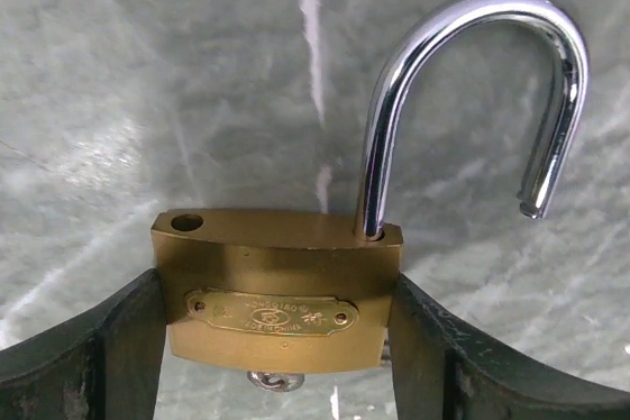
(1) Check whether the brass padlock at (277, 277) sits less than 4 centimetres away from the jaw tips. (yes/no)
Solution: Yes.
